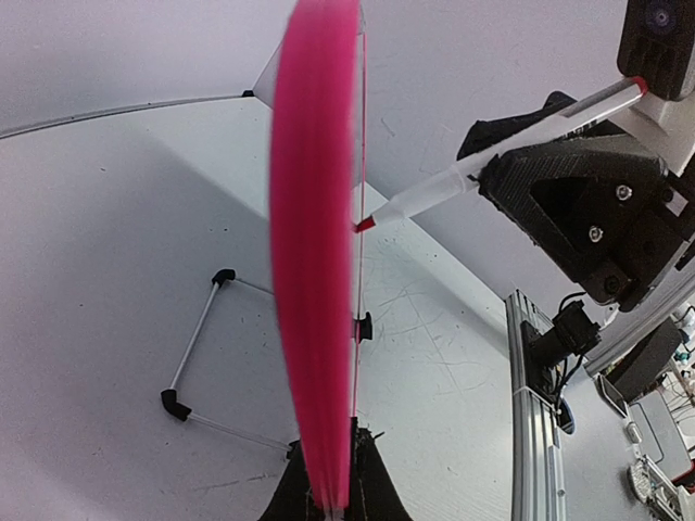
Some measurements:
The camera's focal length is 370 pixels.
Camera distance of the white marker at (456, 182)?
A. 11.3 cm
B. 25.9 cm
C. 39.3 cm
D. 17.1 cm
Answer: A
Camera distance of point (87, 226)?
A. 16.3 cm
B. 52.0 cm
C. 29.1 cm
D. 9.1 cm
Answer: C
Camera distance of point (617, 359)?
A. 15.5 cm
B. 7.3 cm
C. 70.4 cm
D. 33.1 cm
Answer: C
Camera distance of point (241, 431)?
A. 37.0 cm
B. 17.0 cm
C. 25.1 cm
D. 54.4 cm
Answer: C
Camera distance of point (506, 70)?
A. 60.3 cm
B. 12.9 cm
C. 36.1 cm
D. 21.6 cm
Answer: A
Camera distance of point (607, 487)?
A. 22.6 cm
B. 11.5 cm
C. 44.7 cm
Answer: C
